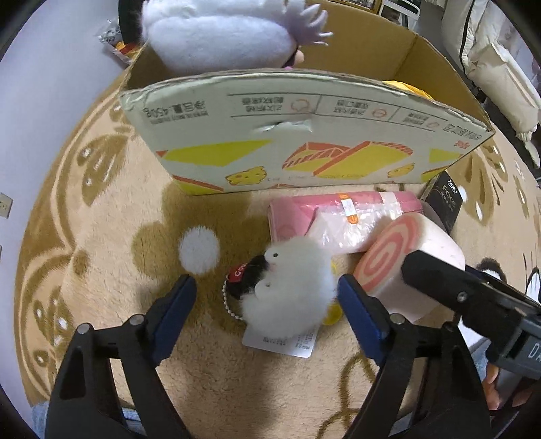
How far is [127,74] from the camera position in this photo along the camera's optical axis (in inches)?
2.37

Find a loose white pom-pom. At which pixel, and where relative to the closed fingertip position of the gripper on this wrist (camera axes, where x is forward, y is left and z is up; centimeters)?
[198,250], offset (2.4, 5.3, 1.2)

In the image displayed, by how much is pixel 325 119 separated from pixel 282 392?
0.187 m

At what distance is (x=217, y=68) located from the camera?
0.210ft

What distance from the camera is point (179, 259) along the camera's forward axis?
151mm

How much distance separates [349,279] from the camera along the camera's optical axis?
10.3 centimetres

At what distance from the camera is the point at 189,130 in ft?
0.285

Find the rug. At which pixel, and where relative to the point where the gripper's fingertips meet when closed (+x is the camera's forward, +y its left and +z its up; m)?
(101,253), offset (0.017, 0.154, 0.004)

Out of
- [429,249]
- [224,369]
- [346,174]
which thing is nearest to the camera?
[429,249]

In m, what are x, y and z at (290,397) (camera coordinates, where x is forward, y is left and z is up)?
(0.120, -0.018, -0.140)

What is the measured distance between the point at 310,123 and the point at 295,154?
0.099 feet

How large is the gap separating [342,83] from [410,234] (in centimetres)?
9.7

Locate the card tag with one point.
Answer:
(281, 341)

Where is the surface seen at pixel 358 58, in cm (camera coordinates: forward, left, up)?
(16.7, -10.3, 18.5)

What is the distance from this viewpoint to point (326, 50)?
0.162 meters

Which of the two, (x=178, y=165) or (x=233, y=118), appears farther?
(x=178, y=165)

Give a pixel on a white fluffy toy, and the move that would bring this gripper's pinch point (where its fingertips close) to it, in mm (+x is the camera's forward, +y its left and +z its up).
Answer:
(294, 290), offset (-24, -15, -2)

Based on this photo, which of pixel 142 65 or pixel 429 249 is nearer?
pixel 142 65

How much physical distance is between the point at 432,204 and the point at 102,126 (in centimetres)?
42.0

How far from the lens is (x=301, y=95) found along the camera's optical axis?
0.242 ft

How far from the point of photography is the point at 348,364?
13.1 centimetres
